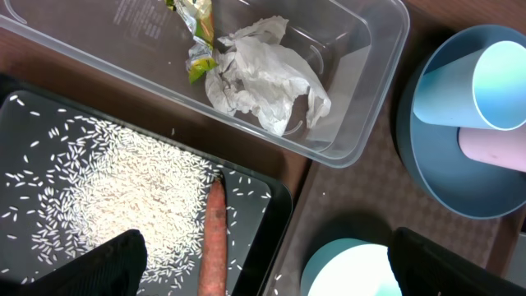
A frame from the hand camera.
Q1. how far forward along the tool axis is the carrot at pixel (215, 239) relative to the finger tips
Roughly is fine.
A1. 0.11 meters forward.

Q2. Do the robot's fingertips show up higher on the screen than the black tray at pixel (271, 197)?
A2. No.

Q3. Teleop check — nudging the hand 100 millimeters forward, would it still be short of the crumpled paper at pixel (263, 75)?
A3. Yes

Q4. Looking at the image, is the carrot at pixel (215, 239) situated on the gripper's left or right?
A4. Pretty sure it's left.

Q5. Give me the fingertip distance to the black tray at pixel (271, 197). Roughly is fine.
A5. 0.18 meters from the fingertips.

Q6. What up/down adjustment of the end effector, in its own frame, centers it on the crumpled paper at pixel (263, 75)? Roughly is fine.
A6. It's 0.03 meters up.

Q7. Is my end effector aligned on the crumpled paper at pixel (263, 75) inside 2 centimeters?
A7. No

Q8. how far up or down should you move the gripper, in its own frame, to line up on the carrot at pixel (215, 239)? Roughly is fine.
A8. You'd move 0.11 meters down.

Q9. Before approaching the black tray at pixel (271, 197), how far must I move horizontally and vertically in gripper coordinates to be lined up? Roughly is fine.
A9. Move 0.01 meters right and 0.10 meters down.

